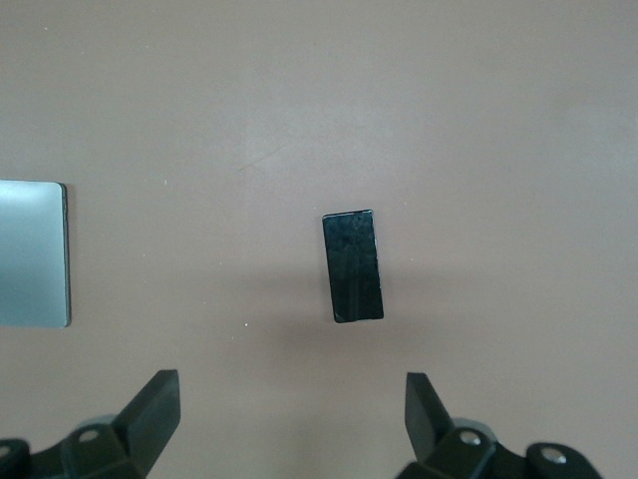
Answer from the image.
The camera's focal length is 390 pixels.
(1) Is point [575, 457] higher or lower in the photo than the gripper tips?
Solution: lower
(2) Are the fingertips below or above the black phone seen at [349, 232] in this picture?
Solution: below
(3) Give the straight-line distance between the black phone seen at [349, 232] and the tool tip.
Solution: 38.8 centimetres
